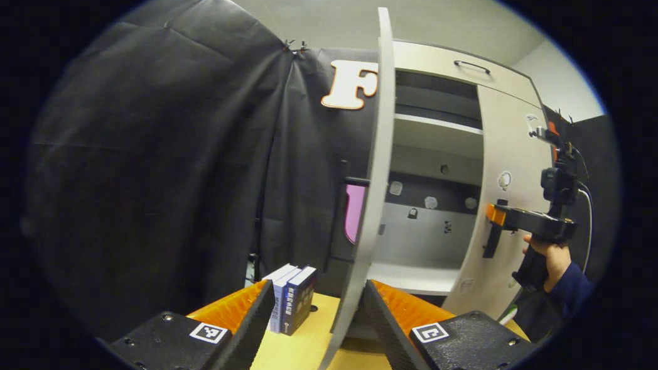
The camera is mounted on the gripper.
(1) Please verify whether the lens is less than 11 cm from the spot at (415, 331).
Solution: yes
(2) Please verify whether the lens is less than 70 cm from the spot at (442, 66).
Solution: yes
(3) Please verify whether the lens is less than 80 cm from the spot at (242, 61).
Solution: yes
